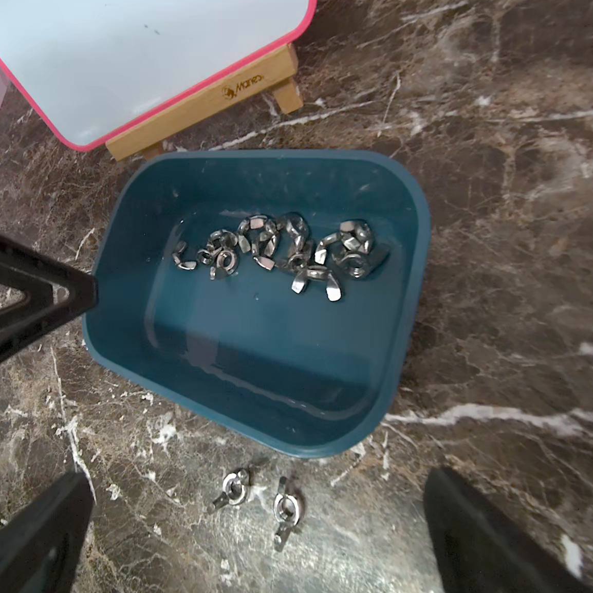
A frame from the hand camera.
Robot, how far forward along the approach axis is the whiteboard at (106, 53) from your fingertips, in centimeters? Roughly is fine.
29

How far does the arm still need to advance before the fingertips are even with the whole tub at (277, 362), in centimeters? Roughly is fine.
15

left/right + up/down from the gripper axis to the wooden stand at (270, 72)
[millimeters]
right 13, up 113

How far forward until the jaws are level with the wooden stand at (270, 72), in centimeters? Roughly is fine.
25

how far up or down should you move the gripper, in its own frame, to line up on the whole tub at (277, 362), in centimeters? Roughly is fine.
down 7

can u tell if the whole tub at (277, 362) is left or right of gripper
right

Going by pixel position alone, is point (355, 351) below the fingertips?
no

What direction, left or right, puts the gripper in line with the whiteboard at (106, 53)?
left

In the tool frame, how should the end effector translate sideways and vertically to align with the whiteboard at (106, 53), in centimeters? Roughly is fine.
left 13, up 13

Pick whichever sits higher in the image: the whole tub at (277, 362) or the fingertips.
the whole tub at (277, 362)

